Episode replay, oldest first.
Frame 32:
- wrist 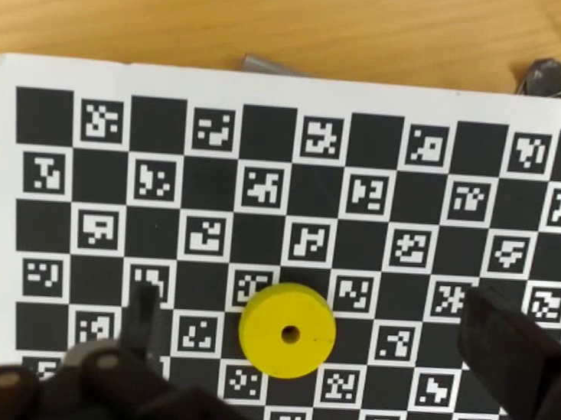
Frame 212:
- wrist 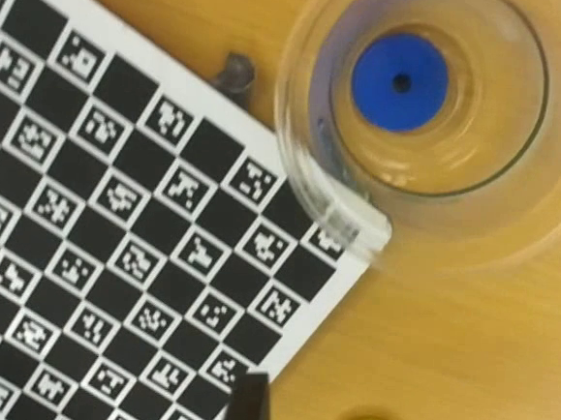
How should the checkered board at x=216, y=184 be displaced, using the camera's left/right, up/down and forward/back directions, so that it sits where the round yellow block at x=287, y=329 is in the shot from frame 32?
0.027 metres to the right, 0.055 metres down and 0.011 metres forward

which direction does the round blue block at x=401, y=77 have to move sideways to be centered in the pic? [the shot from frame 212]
left

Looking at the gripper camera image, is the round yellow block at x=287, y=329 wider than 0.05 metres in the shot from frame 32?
no

